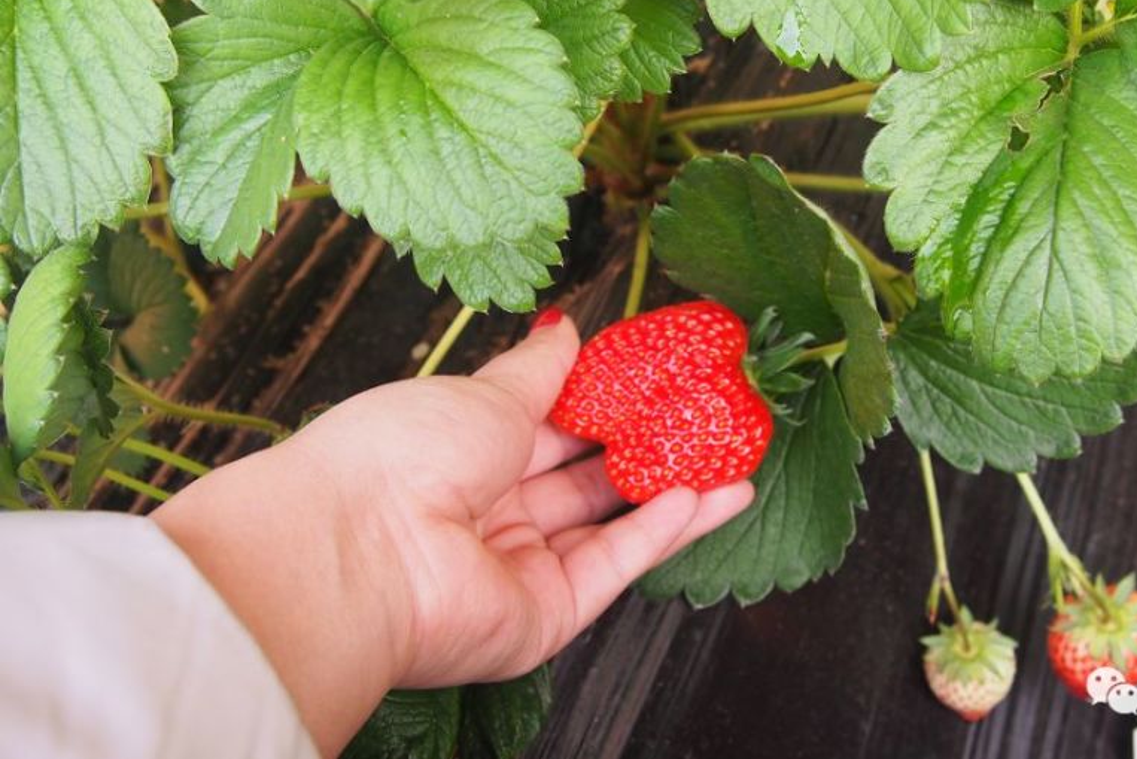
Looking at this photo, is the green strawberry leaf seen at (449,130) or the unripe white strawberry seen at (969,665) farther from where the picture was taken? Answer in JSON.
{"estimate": "unripe white strawberry"}

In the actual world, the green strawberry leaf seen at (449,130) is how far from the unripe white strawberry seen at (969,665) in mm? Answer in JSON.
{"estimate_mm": 225}

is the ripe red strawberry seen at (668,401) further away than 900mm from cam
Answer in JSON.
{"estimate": false}

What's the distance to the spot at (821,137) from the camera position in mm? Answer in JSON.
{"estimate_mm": 565}

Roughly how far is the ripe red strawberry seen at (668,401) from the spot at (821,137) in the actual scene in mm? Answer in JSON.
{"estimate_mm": 185}

